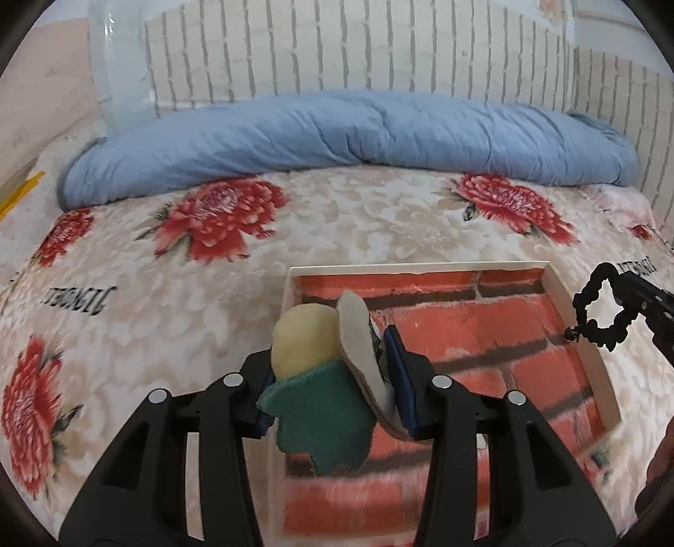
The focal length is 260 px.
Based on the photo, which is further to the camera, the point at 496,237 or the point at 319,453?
the point at 496,237

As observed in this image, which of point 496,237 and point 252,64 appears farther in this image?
point 252,64

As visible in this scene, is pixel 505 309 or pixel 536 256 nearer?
pixel 505 309

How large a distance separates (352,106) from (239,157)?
27.0 centimetres

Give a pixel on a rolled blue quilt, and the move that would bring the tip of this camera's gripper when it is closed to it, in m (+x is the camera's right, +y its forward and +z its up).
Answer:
[337, 134], offset (0.001, 0.346, 0.302)

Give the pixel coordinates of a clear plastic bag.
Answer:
[118,63]

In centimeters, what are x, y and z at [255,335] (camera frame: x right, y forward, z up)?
(-8.0, 24.0, -6.6)

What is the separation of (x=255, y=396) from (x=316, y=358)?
0.96 inches

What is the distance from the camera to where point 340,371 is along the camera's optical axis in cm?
8.0

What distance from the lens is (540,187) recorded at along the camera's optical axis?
0.510 m

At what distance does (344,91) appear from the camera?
1.889 ft

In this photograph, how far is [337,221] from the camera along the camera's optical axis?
37.9 centimetres

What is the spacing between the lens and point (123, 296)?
0.898ft

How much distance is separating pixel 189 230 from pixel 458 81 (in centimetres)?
100.1

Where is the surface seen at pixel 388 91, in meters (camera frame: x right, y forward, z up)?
(0.140, 0.578, 0.476)

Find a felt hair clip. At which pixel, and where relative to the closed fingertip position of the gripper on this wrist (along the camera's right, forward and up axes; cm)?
[319, 378], offset (-0.5, -5.5, 0.0)

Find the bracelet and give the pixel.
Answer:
(597,311)

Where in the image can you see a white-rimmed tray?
[565,294]

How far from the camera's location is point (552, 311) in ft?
0.791

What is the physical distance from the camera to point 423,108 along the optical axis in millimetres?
512

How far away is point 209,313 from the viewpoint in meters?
0.258

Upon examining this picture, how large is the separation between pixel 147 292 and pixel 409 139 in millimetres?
543
